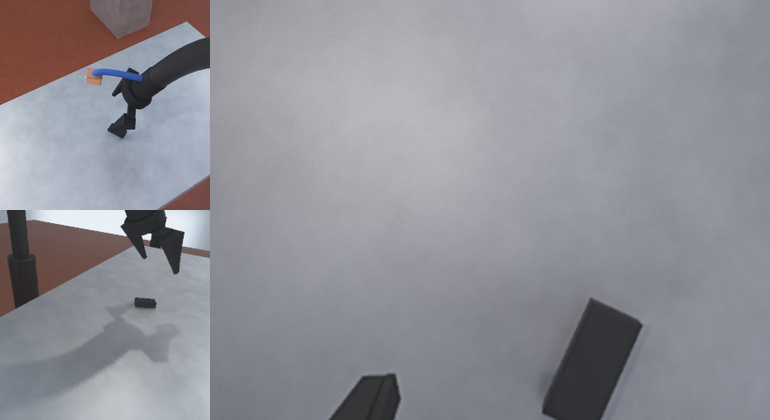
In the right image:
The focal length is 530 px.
finger-to-block gap (m): 0.087
